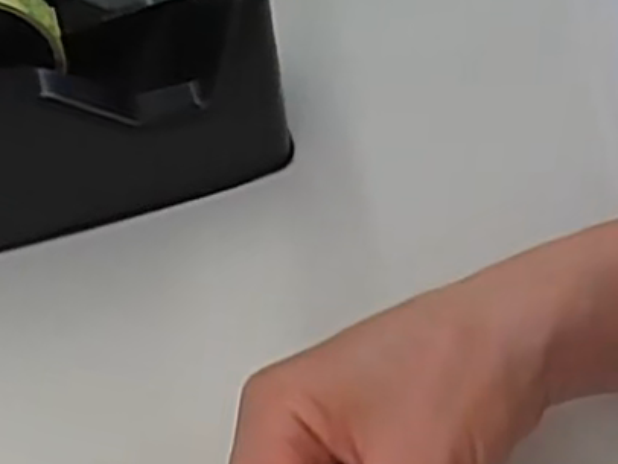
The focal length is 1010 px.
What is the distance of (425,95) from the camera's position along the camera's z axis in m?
0.45

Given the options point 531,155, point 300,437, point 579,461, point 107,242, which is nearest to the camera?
point 300,437

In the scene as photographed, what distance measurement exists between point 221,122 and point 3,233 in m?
0.09

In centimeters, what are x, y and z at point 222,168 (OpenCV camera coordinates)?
(-3.3, -2.4, 37.9)

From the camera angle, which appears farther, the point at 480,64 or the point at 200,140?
the point at 480,64

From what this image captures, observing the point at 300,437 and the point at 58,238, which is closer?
the point at 300,437

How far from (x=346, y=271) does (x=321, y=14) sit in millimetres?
120

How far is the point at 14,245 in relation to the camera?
14.59 inches

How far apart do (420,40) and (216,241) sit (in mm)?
146

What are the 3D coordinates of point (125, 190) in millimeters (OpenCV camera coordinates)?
(-67, -15, 366)

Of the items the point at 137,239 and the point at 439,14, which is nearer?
the point at 137,239

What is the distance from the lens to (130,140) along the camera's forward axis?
34.6 centimetres

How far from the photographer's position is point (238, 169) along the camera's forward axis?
1.258 ft

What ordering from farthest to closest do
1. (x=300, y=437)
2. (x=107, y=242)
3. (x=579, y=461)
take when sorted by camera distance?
(x=107, y=242) > (x=579, y=461) > (x=300, y=437)

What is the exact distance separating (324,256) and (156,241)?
0.231ft

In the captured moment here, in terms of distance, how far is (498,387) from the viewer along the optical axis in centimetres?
27.4

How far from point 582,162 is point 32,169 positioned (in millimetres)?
232

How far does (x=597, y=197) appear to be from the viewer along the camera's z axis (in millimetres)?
434

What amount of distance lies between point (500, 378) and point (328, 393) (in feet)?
0.15

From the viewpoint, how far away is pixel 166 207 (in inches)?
15.00

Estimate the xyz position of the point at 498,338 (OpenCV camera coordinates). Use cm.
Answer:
(5.0, 2.8, 27.8)

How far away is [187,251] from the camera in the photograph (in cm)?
38.4

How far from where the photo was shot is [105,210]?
0.37 metres
